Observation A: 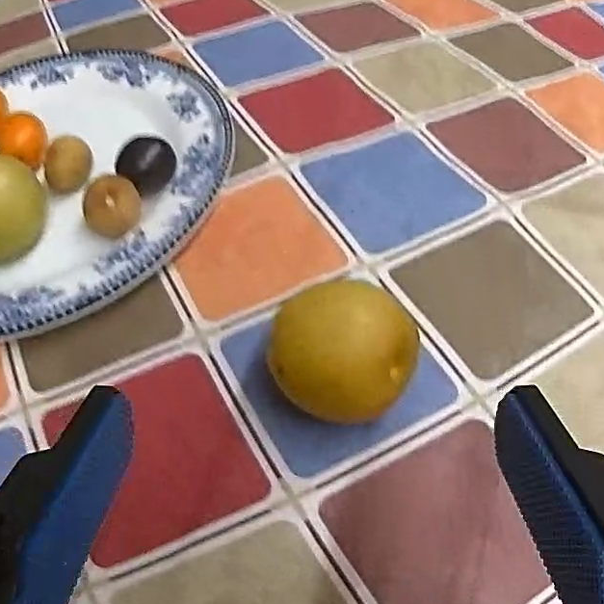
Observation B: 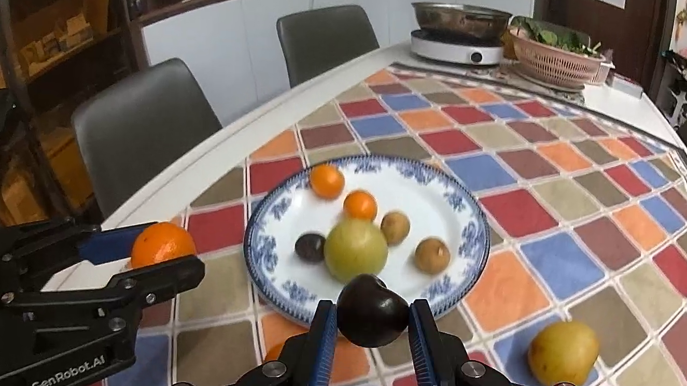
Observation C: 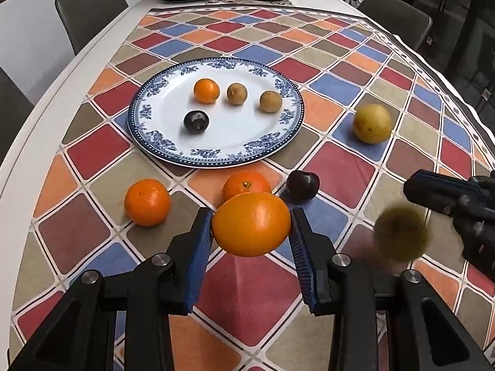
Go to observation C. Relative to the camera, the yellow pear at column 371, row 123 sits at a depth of 9.9 inches.
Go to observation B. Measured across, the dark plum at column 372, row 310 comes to 1.2 inches.
